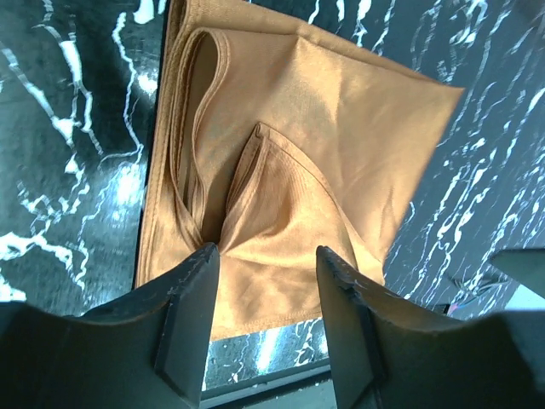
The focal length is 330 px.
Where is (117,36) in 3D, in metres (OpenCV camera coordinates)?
(-0.072, -0.080, 0.153)

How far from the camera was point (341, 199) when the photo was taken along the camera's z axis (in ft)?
0.919

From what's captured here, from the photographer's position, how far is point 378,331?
6.5 centimetres

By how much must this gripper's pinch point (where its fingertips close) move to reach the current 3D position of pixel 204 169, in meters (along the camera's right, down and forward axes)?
(-0.039, -0.042, 0.050)

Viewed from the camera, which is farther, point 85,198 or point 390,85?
point 390,85

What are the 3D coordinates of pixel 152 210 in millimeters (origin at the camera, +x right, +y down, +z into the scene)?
(-72, 2, 196)

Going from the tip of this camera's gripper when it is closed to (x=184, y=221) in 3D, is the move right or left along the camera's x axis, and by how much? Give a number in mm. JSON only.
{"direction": "left", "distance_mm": 53}

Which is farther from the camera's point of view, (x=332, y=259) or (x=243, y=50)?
(x=243, y=50)

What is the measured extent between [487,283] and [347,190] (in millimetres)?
467

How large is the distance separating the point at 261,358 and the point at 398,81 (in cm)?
27.8

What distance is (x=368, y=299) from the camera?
0.085 m

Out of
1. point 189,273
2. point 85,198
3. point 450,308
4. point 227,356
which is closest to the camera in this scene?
point 189,273

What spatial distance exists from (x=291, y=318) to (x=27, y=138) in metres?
0.255

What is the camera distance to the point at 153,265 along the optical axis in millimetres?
215

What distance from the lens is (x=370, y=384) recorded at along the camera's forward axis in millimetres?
70

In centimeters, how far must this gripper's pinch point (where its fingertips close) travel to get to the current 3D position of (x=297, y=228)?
11.4

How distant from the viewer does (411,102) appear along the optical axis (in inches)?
10.59

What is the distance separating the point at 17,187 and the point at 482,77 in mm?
375

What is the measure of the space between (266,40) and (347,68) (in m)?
0.070

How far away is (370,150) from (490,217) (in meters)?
0.304

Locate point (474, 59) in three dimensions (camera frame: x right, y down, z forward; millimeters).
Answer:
(180, -133, 294)

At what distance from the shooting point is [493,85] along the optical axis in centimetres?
32.8

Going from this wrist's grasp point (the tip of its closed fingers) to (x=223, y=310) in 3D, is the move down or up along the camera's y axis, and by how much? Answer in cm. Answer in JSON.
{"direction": "down", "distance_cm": 6.4}

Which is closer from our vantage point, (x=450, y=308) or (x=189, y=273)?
(x=189, y=273)

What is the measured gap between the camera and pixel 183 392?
8.7 cm

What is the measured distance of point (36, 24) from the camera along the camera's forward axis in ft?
0.449

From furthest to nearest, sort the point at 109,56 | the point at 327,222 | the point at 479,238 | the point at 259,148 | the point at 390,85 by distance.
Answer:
the point at 479,238 → the point at 327,222 → the point at 390,85 → the point at 259,148 → the point at 109,56
